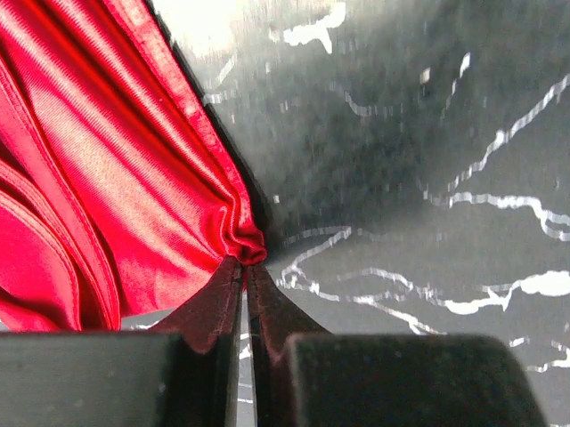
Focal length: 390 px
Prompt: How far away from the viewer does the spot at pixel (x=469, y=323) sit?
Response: 14 centimeters

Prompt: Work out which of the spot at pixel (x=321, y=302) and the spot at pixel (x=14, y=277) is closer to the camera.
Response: The spot at pixel (x=321, y=302)

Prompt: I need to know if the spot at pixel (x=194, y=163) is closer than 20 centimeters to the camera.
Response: Yes

